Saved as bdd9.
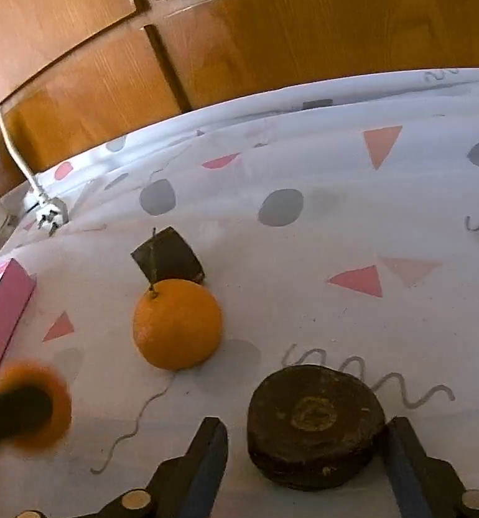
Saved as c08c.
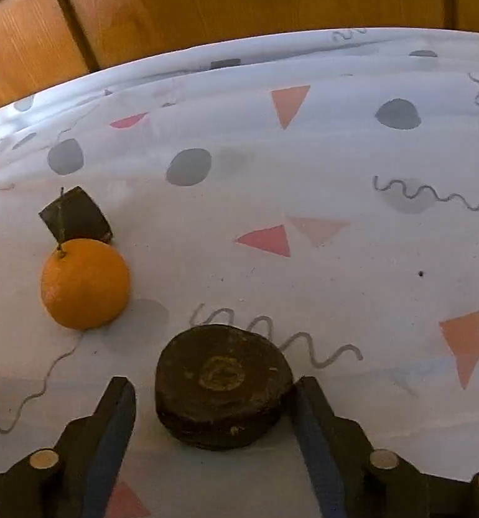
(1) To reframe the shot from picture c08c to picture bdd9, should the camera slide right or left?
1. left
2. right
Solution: 1
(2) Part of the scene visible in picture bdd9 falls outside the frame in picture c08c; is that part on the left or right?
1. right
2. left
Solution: 2
